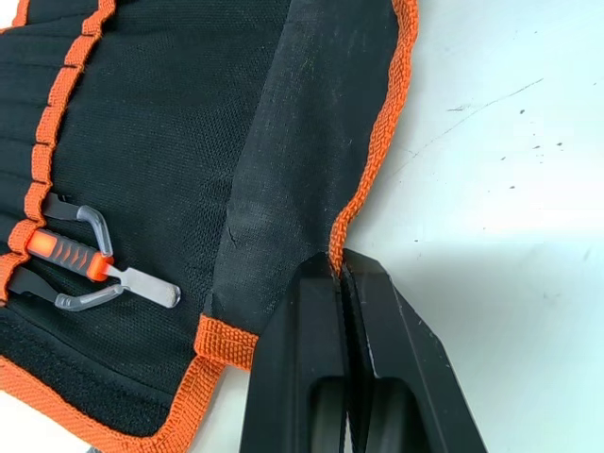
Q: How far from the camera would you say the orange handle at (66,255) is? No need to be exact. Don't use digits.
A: One hundred thirty-two millimetres
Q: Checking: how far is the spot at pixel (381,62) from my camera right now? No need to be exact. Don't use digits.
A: One hundred three millimetres
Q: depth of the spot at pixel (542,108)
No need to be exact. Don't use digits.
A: One hundred millimetres
